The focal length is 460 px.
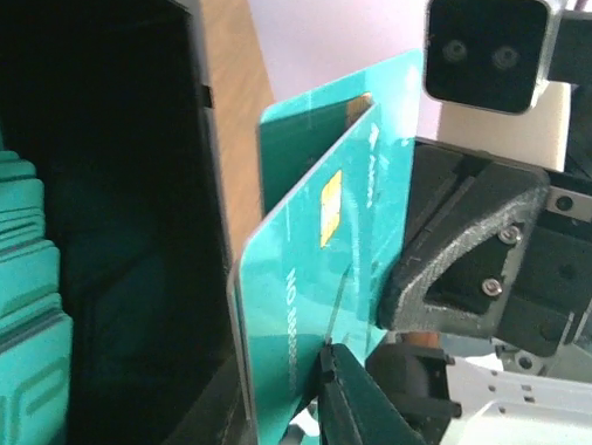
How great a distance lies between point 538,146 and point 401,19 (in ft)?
1.190

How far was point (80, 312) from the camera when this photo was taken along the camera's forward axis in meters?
0.164

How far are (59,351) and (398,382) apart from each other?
0.312 meters

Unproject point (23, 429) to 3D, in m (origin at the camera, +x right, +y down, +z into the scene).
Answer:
(-0.085, 0.065, 0.143)

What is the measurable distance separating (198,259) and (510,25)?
0.425ft

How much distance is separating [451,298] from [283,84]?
43.3 centimetres

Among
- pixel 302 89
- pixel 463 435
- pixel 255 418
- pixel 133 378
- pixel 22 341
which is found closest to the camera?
pixel 255 418

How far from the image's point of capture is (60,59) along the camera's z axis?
14.6cm

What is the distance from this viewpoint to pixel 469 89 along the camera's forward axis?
17.1 cm

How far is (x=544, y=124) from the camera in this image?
6.83 inches

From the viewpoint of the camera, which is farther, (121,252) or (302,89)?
(302,89)

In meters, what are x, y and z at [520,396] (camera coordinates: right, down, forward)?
(0.190, 0.147, 0.394)

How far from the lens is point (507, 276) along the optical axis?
0.165 m

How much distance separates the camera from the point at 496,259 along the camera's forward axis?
163mm

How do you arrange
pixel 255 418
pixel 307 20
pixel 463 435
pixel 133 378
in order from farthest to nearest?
pixel 307 20 → pixel 463 435 → pixel 133 378 → pixel 255 418

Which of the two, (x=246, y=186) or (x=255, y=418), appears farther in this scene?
(x=246, y=186)

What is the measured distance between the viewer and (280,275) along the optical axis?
0.066m

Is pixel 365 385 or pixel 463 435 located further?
pixel 463 435

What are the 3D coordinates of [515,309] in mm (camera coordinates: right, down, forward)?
(84, 33, 177)

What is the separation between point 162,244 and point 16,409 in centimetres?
6.5

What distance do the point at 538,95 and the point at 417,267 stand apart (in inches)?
3.44

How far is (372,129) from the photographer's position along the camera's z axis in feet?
0.294

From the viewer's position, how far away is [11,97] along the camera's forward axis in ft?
0.498
